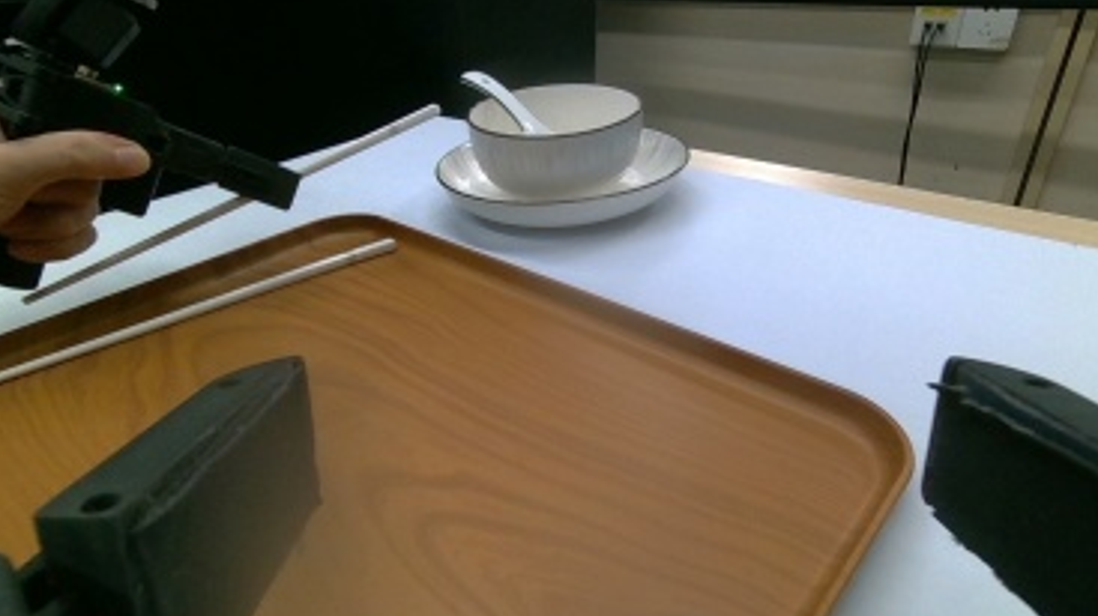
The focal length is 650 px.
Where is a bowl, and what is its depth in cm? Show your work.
Position in the image: (543, 165)
Edge pixels: (471, 140), (638, 140)
Size in pixels = 638 - 471 = 167 px
Actual size ≈ 10.3 cm
Distance from the camera = focal length × actual size / size in pixels = 650 × 10.3 / 167 = 40.1 cm
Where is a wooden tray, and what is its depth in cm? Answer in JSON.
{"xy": [611, 491], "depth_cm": 23.0}
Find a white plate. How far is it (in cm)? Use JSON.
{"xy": [608, 201], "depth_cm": 39.8}
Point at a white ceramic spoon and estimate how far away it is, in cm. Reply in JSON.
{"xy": [477, 79], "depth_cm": 45.2}
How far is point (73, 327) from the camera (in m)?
0.345
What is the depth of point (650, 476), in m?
0.236
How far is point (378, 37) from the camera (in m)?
0.930
